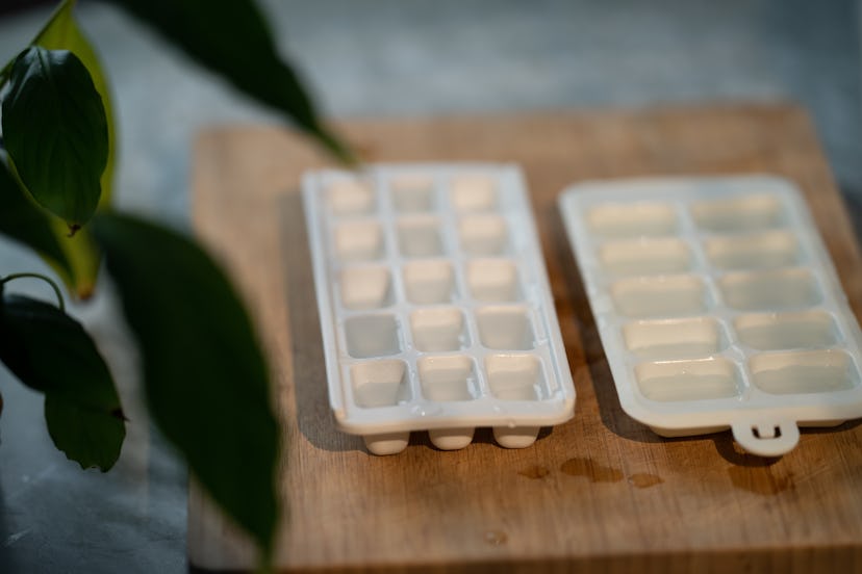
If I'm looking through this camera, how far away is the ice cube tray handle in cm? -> It's roughly 75.8 cm from the lens.
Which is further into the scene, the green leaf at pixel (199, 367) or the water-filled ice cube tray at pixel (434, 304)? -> The water-filled ice cube tray, it's more distant.
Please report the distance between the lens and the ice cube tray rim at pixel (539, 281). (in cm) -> Roughly 84.2 cm from the viewpoint.
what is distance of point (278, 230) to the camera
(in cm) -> Approximately 91.7 cm.
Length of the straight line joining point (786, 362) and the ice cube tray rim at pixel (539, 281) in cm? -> Roughly 12.5 cm.
